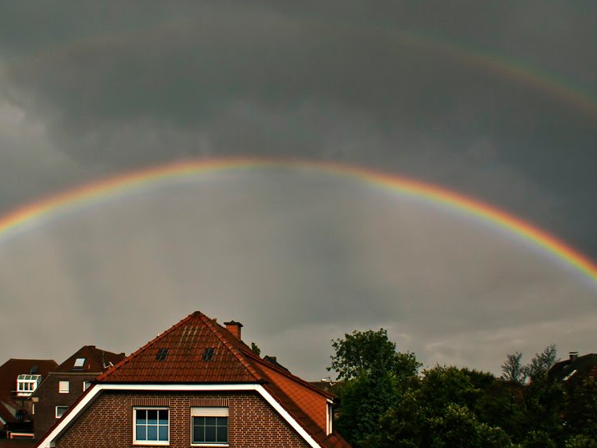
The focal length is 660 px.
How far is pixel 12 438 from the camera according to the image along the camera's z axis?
224 ft

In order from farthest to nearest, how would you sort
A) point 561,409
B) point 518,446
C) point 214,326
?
point 214,326, point 561,409, point 518,446

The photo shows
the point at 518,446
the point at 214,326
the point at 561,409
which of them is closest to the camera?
the point at 518,446

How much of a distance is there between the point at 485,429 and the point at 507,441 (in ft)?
3.97

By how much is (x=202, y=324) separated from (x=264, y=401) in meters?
4.15

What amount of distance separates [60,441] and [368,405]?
1247 inches

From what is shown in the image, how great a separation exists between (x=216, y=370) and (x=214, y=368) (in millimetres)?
145

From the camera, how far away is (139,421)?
22539mm

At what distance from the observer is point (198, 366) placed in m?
22.4

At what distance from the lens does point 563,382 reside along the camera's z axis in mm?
25207

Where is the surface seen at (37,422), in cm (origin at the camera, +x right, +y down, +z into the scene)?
(-2501, 1907, 6138)

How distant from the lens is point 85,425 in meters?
22.6

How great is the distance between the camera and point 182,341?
23488 mm

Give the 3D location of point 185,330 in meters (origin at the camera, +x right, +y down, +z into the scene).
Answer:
(-4.19, 3.96, 24.11)

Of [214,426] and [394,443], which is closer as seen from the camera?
[214,426]

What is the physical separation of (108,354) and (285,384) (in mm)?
53308

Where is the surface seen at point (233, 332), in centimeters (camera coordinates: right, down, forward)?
(-338, 568, 3393)

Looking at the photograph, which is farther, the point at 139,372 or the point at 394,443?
the point at 394,443

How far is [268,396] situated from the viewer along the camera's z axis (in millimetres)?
21280

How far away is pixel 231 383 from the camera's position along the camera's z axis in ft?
71.1

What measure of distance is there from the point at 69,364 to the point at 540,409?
56.7 metres

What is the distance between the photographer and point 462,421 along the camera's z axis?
23835 mm
